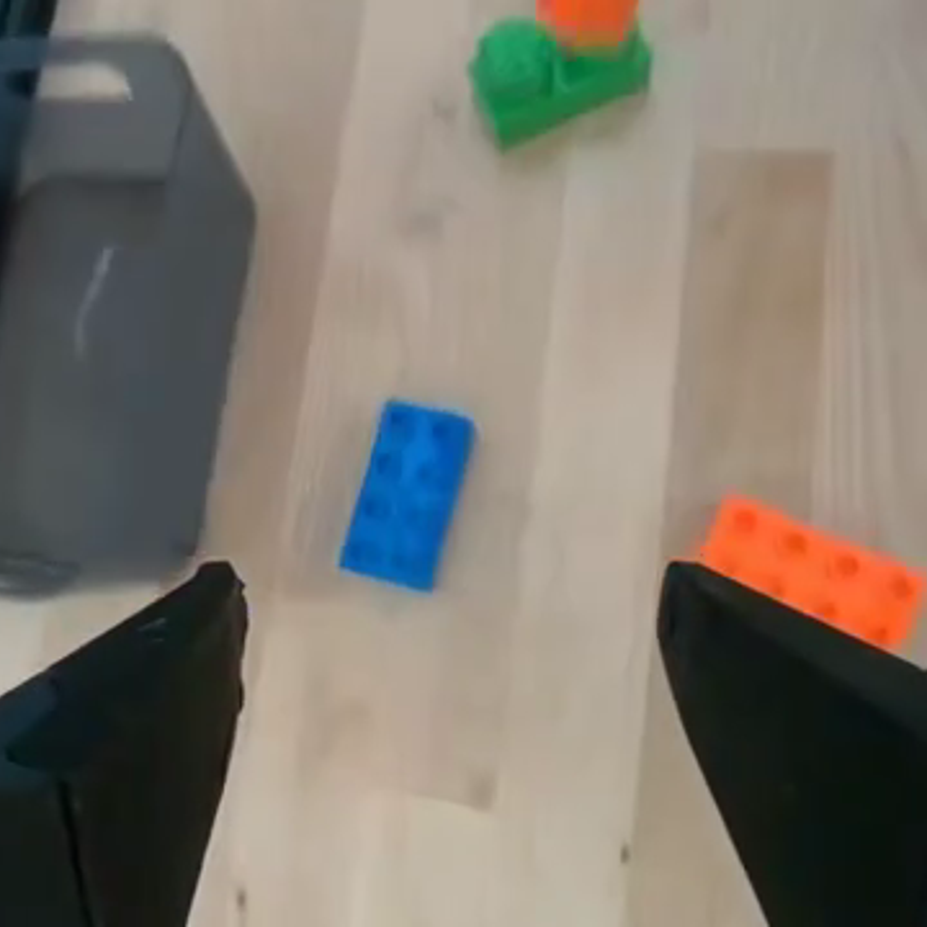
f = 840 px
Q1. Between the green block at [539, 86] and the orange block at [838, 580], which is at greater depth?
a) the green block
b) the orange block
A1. a

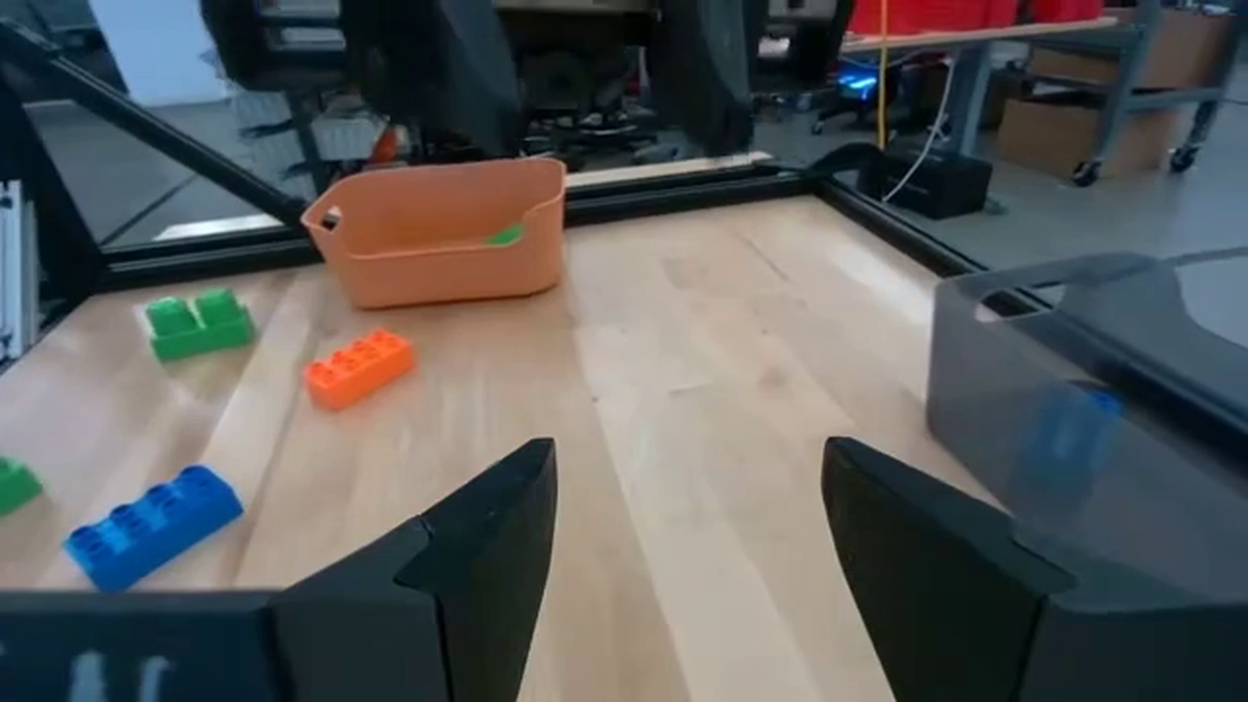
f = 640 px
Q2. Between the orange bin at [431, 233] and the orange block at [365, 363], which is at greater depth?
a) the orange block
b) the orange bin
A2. b

